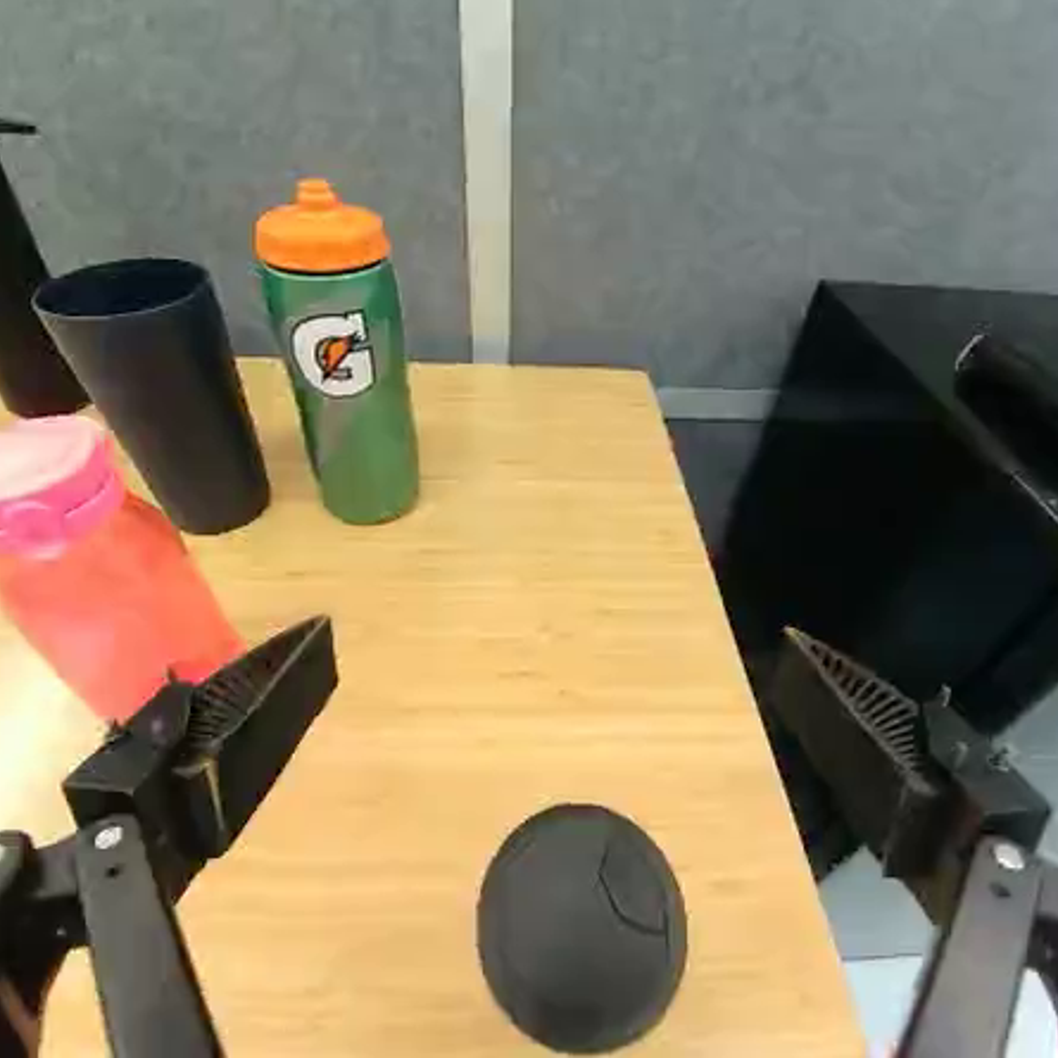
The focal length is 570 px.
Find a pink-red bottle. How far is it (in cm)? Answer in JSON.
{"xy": [101, 588], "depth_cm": 22.6}
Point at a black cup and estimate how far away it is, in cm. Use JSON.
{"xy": [139, 326], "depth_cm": 31.1}
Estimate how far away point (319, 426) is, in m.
0.381
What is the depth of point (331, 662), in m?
0.180
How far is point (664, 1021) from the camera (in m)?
0.241
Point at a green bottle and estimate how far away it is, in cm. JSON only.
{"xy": [324, 248], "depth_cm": 31.0}
